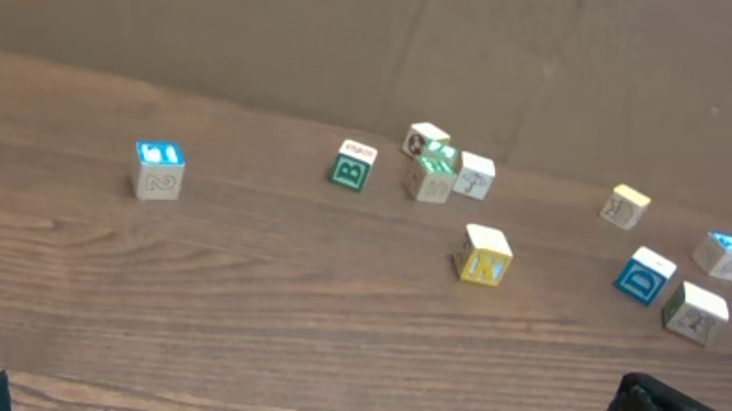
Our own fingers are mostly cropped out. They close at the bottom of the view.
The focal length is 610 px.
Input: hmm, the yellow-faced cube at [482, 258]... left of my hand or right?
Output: Right
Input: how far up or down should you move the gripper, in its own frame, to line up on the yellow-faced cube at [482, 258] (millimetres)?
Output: Down by 163 millimeters
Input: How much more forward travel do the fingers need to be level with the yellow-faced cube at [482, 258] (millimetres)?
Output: 300 millimeters
